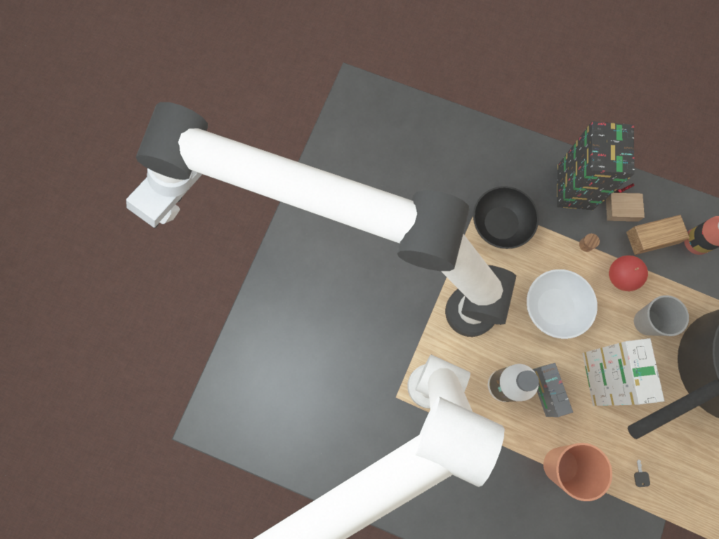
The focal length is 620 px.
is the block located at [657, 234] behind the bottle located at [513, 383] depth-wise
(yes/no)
Yes.
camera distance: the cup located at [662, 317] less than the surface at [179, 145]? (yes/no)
No.
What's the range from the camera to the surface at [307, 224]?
44.3 inches.
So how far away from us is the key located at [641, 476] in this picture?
40.1 inches.
